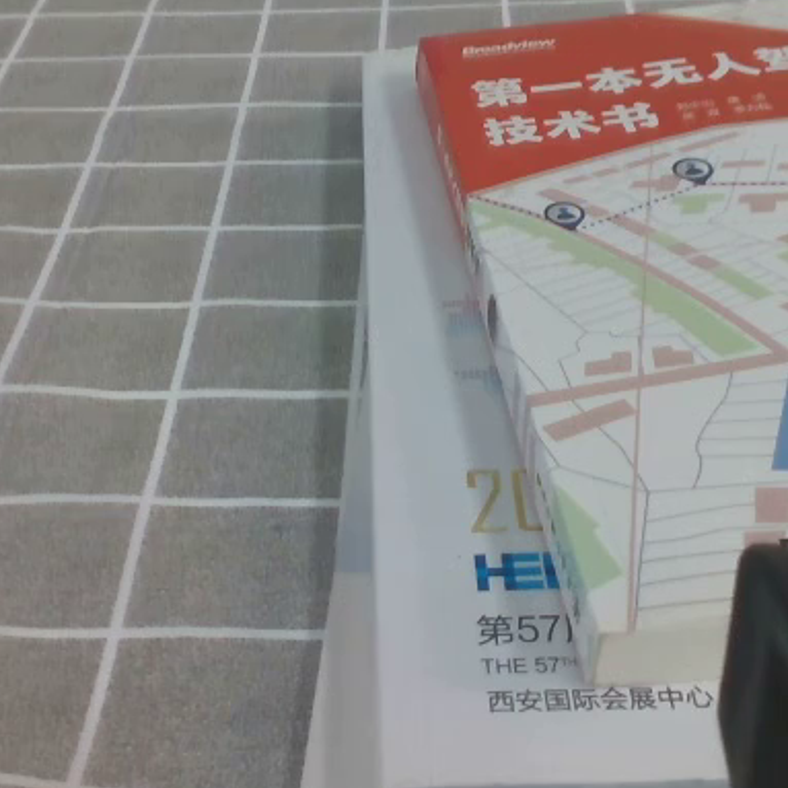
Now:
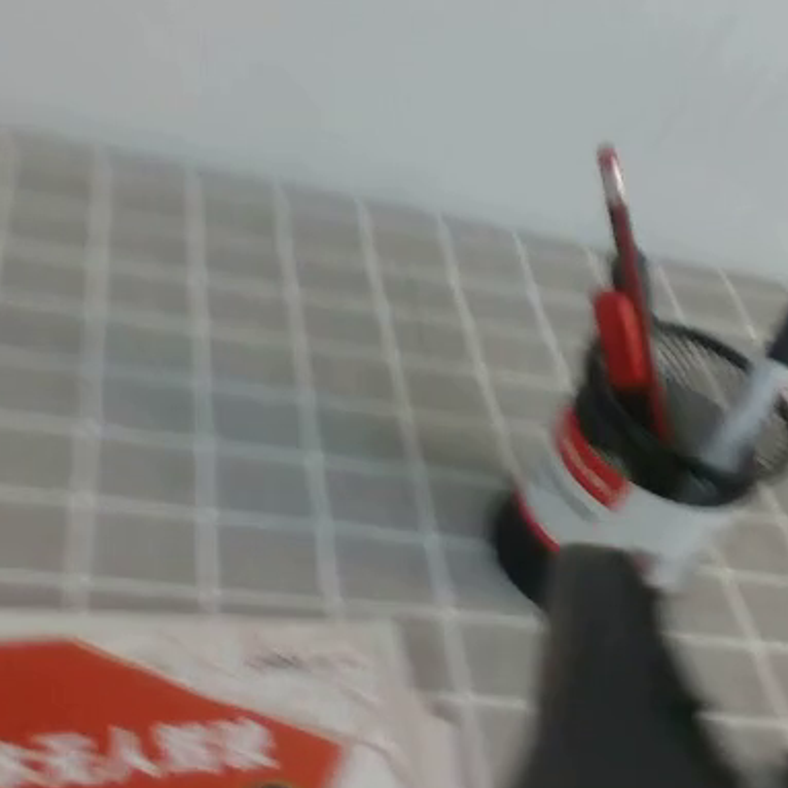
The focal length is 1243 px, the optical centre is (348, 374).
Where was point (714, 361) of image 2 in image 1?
out of view
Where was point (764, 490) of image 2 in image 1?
out of view
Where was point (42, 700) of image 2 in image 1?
[637, 46]
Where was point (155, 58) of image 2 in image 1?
out of view
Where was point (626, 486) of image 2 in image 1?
out of view
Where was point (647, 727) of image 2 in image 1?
on the gripper
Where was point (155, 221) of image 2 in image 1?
out of view
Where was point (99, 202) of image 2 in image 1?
out of view
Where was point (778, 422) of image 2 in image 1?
out of view
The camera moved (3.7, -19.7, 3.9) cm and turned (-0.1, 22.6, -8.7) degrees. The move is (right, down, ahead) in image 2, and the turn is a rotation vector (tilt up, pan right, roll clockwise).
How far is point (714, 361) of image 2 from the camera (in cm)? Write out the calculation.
Match in image 1: out of view, so can't triangulate
Depth ≈ 50.6 cm
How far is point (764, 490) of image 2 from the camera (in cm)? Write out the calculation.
Match in image 1: out of view, so can't triangulate
Depth ≈ 62.0 cm
